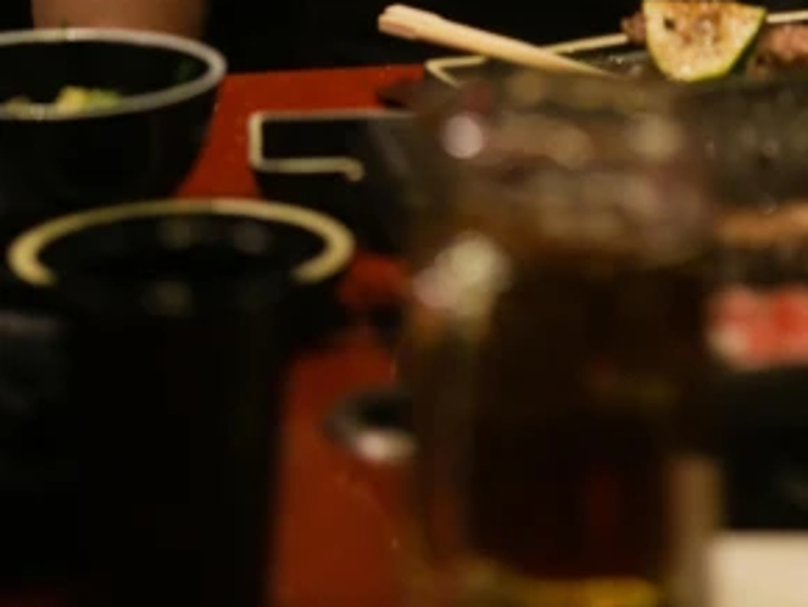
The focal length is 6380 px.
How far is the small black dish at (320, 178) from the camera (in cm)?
224.4
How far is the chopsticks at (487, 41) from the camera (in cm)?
236.5
